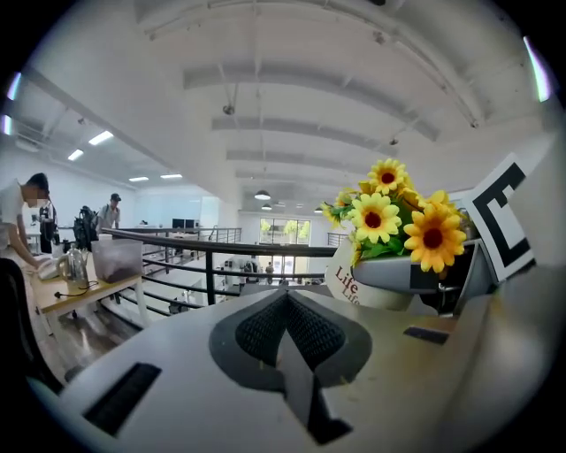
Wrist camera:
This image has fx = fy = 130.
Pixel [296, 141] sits 3634 mm from the camera.
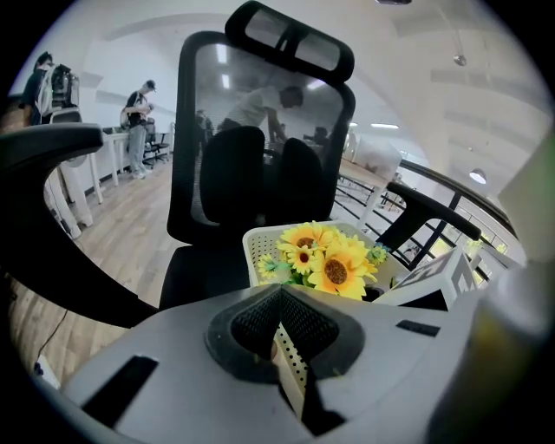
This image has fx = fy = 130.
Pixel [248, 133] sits 265 mm from the camera.
